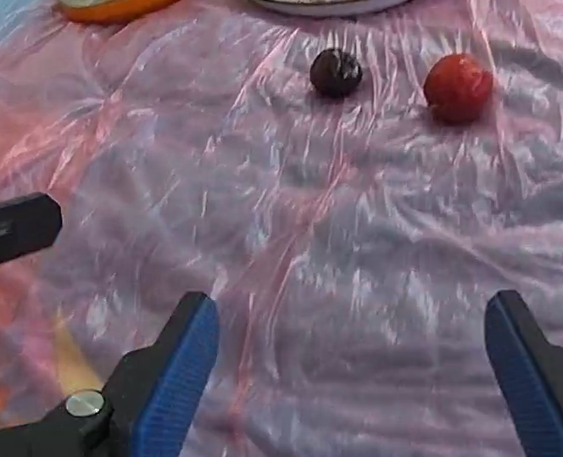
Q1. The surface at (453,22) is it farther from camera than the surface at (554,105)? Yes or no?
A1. Yes

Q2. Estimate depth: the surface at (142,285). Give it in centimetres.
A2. About 23.2 centimeters

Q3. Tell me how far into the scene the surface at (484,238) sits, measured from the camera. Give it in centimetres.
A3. About 20.4 centimeters

